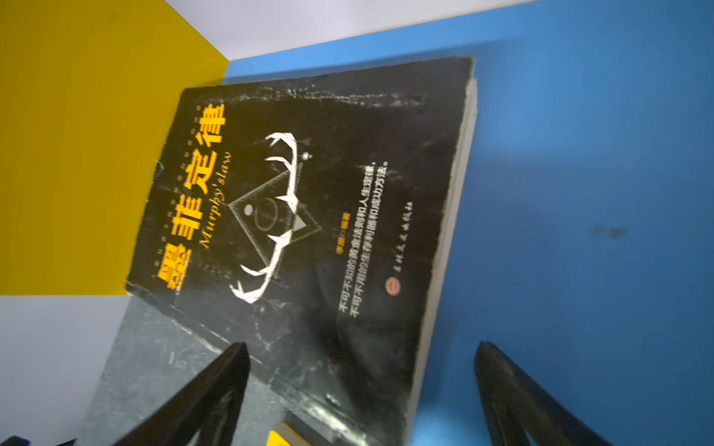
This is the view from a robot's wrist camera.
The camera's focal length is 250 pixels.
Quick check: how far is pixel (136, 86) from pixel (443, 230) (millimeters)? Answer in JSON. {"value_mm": 224}
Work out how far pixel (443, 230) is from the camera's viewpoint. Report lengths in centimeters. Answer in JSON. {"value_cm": 9.6}
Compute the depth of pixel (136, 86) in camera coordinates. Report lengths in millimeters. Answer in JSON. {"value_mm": 175}
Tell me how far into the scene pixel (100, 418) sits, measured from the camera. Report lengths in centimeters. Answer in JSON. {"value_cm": 41.0}
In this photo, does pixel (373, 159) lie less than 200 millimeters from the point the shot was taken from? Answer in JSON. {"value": true}
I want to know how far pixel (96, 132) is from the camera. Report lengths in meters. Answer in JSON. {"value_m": 0.160}
